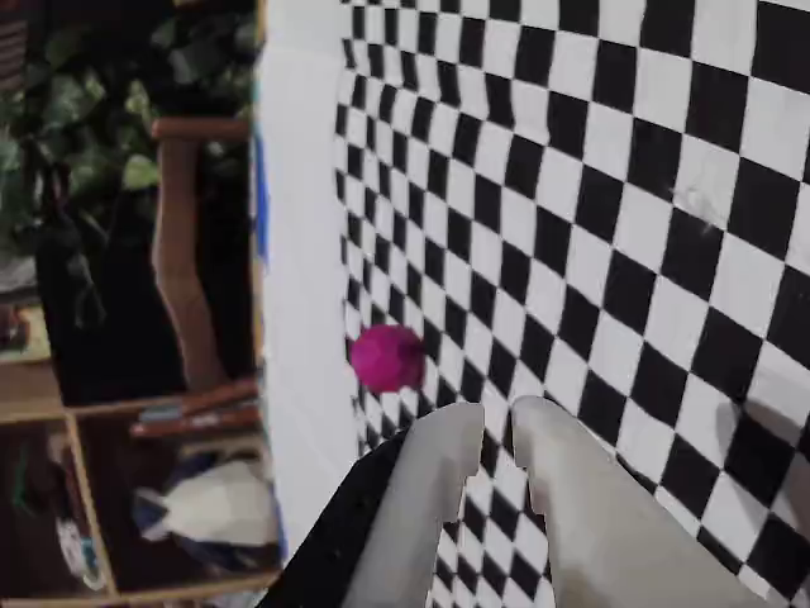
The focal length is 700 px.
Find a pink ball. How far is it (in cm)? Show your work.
Position in the image: (386, 357)
Edges: (351, 358), (423, 358)
Size in the image = 423 − 351 = 72 px
Real size ≈ 3.4 cm
Depth = focal length × real size / size in the image = 700 × 3.4 / 72 = 33.1 cm
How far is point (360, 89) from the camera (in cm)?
36.0
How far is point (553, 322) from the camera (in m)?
0.233
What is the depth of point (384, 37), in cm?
32.1
